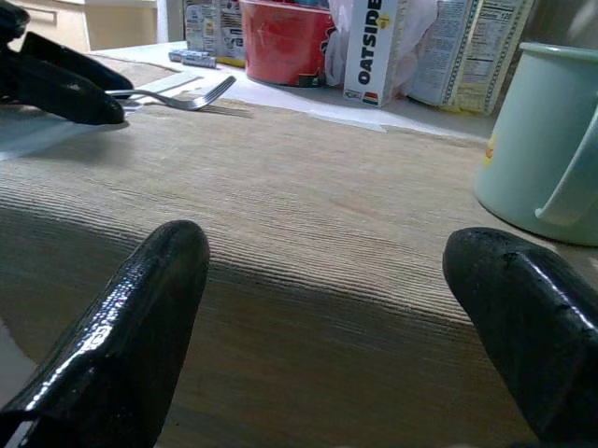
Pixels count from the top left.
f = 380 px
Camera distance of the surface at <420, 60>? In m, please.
0.429 m
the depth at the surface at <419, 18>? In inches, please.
15.2 in
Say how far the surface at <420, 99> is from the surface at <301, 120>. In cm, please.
19.9 cm
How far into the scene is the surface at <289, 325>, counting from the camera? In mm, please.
149 mm
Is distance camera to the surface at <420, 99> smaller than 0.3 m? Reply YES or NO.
NO
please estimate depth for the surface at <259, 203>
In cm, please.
18.5 cm
